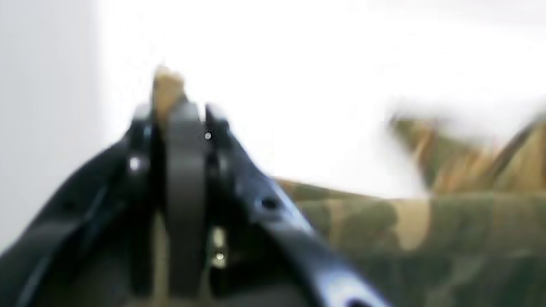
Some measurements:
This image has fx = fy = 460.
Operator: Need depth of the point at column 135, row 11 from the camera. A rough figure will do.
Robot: 437 millimetres.
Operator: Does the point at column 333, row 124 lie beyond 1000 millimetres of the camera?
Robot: No.
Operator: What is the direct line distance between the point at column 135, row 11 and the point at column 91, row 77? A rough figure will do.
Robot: 87 millimetres.
